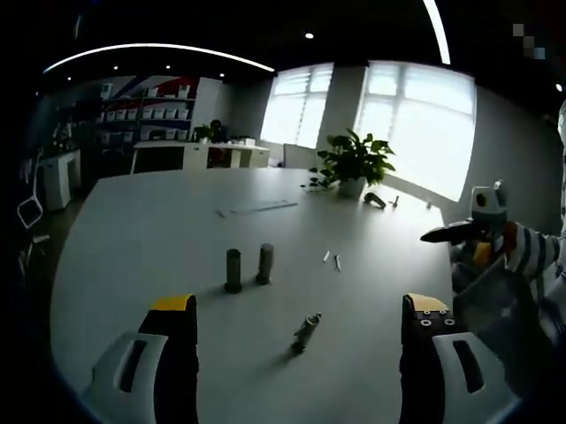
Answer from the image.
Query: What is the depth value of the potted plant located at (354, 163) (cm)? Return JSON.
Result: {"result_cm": 87.5}
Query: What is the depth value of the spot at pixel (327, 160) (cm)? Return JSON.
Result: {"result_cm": 85.8}
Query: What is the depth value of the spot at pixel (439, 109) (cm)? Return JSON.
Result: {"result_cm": 162.4}
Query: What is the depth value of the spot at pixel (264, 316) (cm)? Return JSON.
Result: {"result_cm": 22.1}
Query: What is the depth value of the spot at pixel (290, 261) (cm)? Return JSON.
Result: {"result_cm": 35.0}
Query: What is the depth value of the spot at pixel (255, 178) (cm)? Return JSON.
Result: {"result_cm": 89.6}
